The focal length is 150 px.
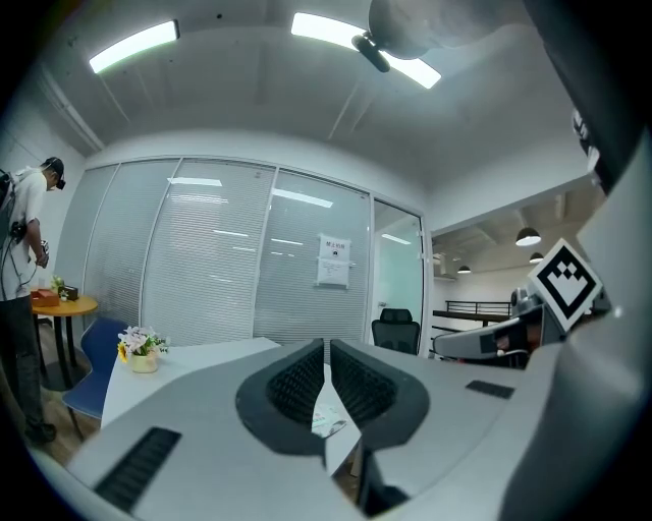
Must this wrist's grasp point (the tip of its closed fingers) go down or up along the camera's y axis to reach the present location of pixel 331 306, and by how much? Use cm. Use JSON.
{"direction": "down", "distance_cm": 38.2}

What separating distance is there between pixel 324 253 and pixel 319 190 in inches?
27.91

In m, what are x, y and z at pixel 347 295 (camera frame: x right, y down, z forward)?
(0.228, 0.342, 1.527)

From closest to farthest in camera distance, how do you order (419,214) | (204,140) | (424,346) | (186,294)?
(186,294) → (204,140) → (424,346) → (419,214)

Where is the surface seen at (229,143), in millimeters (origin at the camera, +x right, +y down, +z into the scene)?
(-1098, -1361, 1333)

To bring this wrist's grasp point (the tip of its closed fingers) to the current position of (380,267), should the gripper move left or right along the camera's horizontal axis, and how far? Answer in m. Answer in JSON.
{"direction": "right", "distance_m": 0.647}

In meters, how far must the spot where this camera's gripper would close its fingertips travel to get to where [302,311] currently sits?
1.325

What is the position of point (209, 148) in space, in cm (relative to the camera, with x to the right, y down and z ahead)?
(-131.7, -129.9, 125.1)

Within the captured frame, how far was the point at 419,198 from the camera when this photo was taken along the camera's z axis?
211.9 centimetres

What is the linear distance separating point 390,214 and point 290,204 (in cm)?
132.4

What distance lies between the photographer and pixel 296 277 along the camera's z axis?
1.382 meters

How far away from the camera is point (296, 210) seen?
1470 mm

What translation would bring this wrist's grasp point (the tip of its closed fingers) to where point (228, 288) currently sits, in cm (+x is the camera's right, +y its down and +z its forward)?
(-83.0, 17.2, 106.3)

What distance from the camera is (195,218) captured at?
1.144 meters

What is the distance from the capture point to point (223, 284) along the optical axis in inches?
45.76

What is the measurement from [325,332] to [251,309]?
2.344 feet

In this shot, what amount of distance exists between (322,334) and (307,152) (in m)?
2.045

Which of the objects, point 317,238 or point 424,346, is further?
point 424,346

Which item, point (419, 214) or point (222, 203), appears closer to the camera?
point (222, 203)

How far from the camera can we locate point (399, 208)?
1950 mm

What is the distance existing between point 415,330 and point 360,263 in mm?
973

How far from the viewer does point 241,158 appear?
133.1 cm

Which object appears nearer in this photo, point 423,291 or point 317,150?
point 317,150

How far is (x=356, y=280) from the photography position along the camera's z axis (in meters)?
1.579

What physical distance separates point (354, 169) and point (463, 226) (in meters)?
1.663

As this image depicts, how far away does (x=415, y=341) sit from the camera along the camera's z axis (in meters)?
1.397

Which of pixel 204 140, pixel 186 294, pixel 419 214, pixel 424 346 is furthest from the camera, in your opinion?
pixel 419 214
